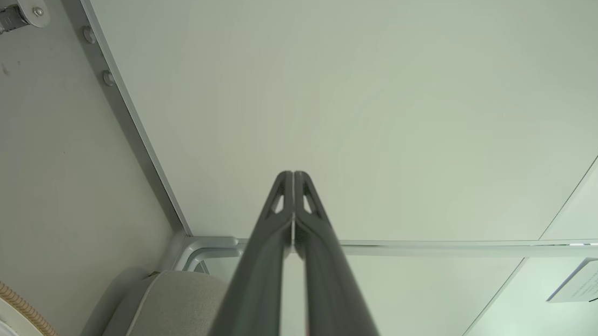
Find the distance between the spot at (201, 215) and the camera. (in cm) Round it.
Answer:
About 85 centimeters.
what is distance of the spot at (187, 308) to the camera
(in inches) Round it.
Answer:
About 23 inches.
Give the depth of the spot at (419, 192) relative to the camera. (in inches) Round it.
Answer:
About 29 inches.
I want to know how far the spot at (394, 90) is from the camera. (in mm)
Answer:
About 567 millimeters.
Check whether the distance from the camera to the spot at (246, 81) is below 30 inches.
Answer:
Yes.
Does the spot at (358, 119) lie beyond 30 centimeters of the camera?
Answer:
Yes.
